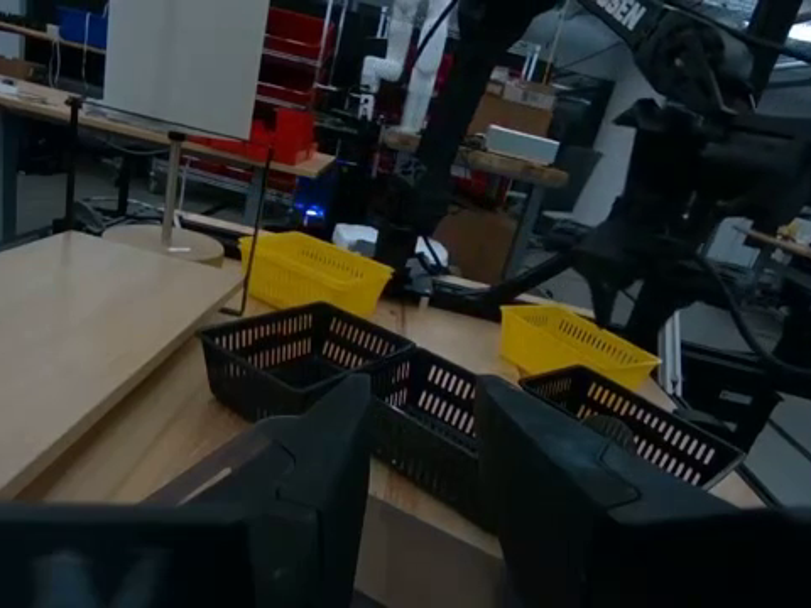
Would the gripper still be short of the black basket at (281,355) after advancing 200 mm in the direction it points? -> Yes.
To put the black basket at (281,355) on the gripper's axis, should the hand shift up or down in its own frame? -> Down.
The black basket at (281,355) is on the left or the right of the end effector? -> left
